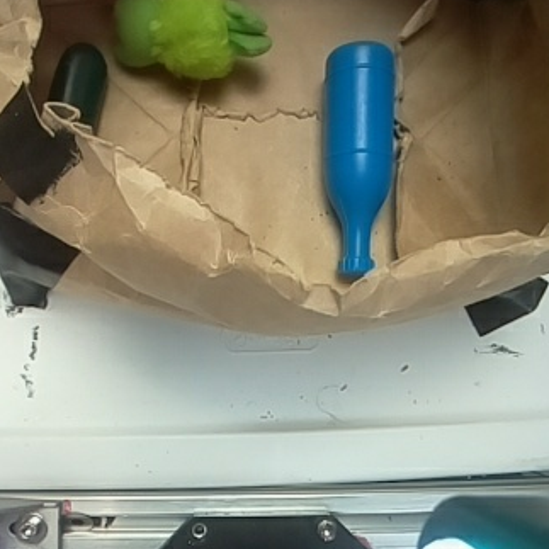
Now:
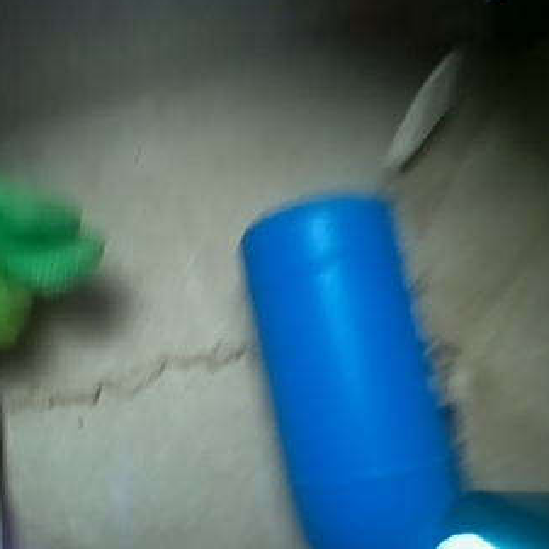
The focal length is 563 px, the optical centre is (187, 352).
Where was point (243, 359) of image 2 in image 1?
[313, 117]
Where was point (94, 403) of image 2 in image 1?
[243, 121]
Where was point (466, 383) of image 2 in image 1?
[409, 146]
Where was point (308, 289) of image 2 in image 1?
[352, 79]
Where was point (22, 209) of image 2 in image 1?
[248, 18]
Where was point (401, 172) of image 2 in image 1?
[402, 44]
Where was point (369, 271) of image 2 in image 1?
[379, 77]
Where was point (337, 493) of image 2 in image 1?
[345, 161]
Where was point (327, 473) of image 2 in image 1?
[343, 153]
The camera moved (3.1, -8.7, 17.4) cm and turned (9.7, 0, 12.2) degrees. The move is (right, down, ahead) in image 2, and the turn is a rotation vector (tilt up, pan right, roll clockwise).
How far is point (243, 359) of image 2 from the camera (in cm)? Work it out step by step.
Match in image 1: (313, 117)
Lens distortion: small
Corrected for the turn = (313, 117) rotated by (-9.7, 0, -12.2) degrees = (266, 202)
Parallax in y = 202 − 359 = -157 px
Pixels from centre = 202 − 352 = -150 px
Depth = (focal length × move down − pixels from centre × move ahead) ÷ parallax = (563 × (-8.7) − (-150) × 17.4) ÷ (-157) = (-4898.1 − (-2610)) ÷ (-157) = -2288.1 ÷ (-157) = 14.6 cm
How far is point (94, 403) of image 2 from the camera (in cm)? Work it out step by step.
Match in image 1: (243, 121)
Lens distortion: small
Corrected for the turn = (243, 121) rotated by (-9.7, 0, -12.2) degrees = (202, 219)
Parallax in y = 219 − 403 = -184 px
Pixels from centre = 219 − 352 = -133 px
Depth = (focal length × move down − pixels from centre × move ahead) ÷ parallax = (563 × (-8.7) − (-133) × 17.4) ÷ (-184) = (-4898.1 − (-2314.2)) ÷ (-184) = -2583.9 ÷ (-184) = 14.0 cm
